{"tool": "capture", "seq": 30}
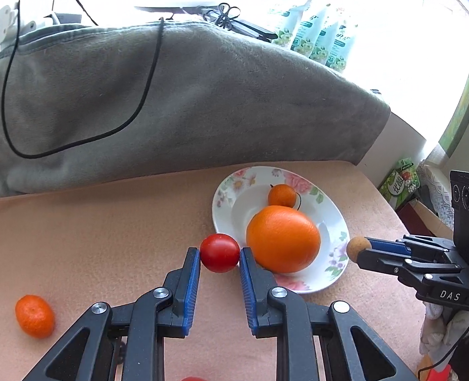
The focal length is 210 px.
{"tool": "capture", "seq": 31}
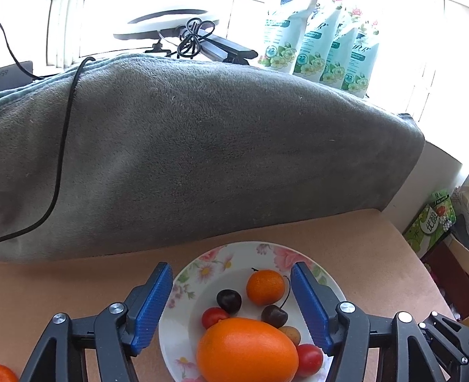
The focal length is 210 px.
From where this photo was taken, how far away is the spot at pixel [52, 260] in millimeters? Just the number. 163
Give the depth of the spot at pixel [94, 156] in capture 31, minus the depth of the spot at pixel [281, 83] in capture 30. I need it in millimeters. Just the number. -89
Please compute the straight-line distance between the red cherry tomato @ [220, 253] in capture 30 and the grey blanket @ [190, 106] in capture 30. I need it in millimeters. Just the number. 146
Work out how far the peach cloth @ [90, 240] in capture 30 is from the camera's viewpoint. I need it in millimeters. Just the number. 173
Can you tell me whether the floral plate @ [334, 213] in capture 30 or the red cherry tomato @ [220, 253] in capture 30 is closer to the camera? red cherry tomato
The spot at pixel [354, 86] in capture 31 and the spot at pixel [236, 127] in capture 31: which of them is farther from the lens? spot at pixel [354, 86] in capture 31
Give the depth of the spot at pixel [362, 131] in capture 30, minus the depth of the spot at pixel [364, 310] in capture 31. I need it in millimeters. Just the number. 175
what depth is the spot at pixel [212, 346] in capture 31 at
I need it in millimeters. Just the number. 113
